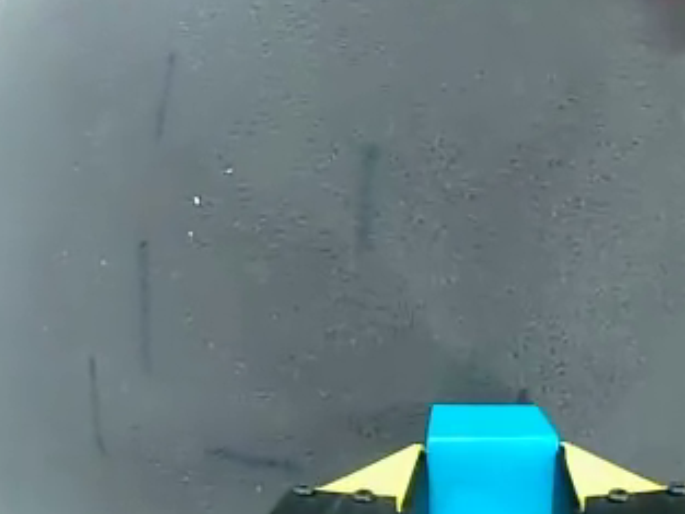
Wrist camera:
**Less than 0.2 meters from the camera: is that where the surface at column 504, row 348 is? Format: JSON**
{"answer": true}

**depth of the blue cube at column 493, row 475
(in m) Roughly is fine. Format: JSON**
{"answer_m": 0.09}

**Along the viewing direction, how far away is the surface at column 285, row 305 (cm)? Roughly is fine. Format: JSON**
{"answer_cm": 14}

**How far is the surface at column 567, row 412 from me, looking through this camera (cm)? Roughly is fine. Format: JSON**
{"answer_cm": 12}

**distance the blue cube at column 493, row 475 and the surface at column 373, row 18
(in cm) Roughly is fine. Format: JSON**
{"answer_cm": 14}

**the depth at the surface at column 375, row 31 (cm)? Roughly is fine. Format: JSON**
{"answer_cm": 14}

